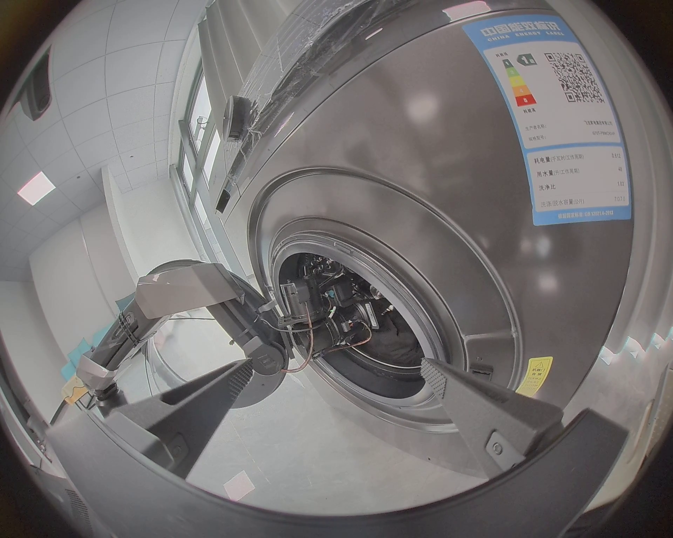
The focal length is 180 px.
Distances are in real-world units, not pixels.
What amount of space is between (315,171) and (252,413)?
0.959 meters

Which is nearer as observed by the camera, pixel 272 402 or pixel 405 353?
pixel 405 353

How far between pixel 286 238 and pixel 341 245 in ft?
0.312

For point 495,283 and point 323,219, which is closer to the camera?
point 495,283

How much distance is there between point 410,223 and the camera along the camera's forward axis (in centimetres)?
11.6

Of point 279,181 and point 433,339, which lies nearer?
point 433,339

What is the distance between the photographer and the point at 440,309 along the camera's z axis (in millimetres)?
134

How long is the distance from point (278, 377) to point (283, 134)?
0.501 metres

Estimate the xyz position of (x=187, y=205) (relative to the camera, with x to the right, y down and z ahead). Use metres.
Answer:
(-2.877, -1.221, 2.783)

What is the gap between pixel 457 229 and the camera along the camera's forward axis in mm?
94

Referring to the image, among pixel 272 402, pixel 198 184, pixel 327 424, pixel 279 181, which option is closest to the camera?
pixel 279 181

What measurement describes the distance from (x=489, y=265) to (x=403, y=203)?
0.066m

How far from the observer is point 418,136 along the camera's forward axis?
3.21 inches

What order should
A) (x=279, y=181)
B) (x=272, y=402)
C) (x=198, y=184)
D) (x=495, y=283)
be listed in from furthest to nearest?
(x=198, y=184), (x=272, y=402), (x=279, y=181), (x=495, y=283)

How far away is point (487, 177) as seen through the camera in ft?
0.229

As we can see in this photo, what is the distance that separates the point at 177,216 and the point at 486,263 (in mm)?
4318

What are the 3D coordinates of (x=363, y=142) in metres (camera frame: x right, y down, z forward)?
(0.017, -0.083, 0.104)

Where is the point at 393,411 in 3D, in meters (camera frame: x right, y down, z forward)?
(0.105, 0.267, 0.276)

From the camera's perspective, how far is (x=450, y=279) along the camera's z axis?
115 millimetres

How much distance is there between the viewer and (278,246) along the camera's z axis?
25.5 cm

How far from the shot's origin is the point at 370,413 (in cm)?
33.8

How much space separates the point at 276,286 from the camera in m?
0.335

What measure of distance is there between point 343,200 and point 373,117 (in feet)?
0.222
